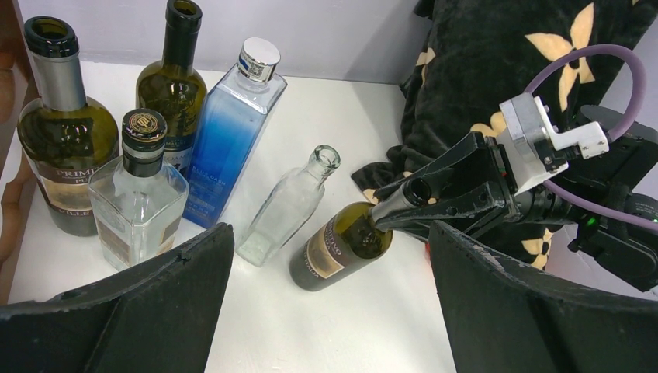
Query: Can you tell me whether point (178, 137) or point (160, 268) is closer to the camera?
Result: point (160, 268)
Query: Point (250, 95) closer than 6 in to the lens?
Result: nope
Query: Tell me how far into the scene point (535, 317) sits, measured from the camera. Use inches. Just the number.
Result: 2.8
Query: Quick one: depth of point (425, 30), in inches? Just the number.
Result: 33.2
